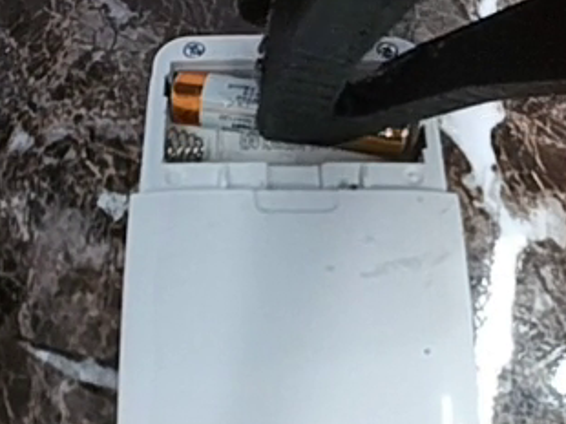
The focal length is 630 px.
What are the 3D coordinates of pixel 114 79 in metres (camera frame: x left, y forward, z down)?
(0.035, 0.126, -0.028)

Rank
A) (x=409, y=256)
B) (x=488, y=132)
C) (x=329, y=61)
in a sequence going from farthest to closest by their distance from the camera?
(x=488, y=132)
(x=409, y=256)
(x=329, y=61)

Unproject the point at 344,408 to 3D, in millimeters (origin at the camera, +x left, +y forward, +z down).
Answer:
(-9, 86, 28)

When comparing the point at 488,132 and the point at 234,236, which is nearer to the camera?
the point at 234,236

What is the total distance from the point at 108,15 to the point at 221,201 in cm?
6.1

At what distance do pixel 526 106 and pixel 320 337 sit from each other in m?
0.078

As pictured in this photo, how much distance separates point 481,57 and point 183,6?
0.244ft

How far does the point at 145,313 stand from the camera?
3.60 inches

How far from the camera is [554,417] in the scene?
0.109 m

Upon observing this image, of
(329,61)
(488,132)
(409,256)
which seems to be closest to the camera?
(329,61)

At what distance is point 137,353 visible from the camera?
0.292 ft

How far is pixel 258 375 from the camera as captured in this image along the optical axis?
0.288ft

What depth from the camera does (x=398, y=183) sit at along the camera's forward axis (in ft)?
0.337

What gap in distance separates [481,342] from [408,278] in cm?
3.0

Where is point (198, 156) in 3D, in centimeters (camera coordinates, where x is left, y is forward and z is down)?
(1.5, 10.7, -1.0)

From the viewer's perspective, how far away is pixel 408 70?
3.60 inches

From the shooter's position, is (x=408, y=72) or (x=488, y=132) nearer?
(x=408, y=72)

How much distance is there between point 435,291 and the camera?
3.70 inches

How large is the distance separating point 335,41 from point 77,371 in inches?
2.86

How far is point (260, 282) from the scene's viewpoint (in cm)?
9.3

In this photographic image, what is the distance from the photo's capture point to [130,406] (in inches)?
3.37

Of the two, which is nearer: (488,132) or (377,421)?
(377,421)

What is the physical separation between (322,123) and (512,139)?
55 millimetres
